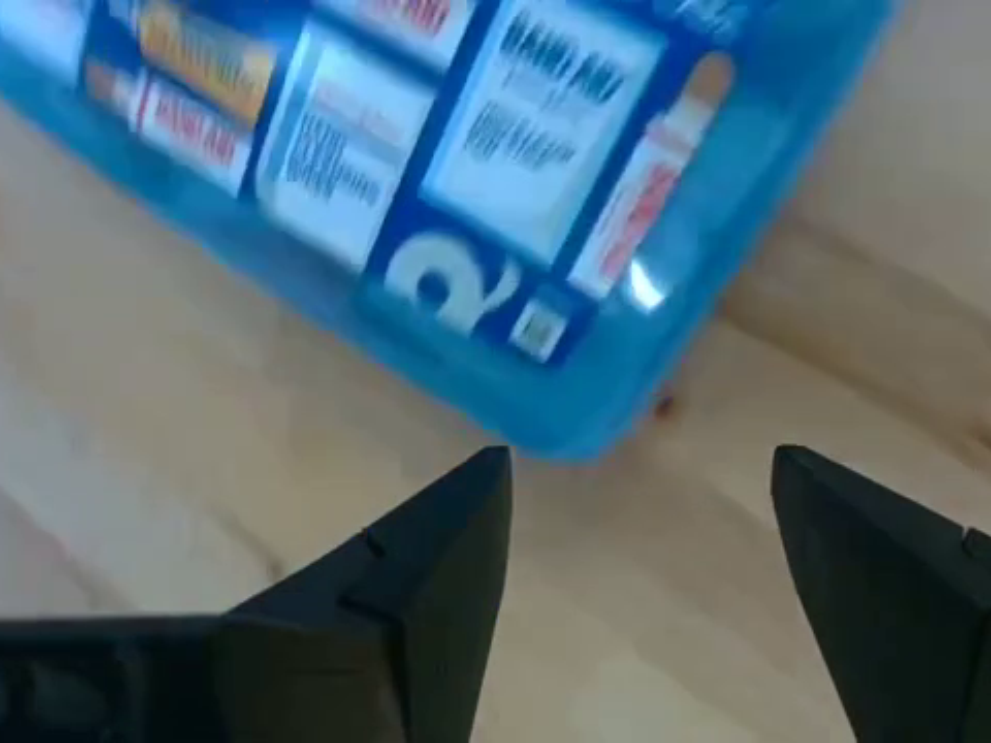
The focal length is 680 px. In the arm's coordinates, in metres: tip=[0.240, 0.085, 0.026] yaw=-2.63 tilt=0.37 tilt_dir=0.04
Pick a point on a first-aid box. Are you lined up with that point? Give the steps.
First-aid box: at (486, 172)
Where the gripper would land: (701, 425)
Gap right in the image ≈ -0.028 m
Gap up in the image ≈ 0.048 m
Image right, in the arm's axes = (cos(yaw), sin(yaw)) = (cos(-2.63), sin(-2.63)) = (-0.872, -0.490)
Image up, in the arm's axes = (-sin(yaw), cos(yaw)) = (0.490, -0.872)
Move = gap right · image right + gap up · image up = -0.028 · (-0.872, -0.490) + 0.048 · (0.490, -0.872) = (0.048, -0.028) m
Target = tip + move = (0.240, 0.085) + (0.048, -0.028) = (0.288, 0.057) m
Length of the move = √(0.048² + (-0.028)²) = 0.056 m
Lined up (within 0.02 m)? 0.056 ≥ 0.02, so no
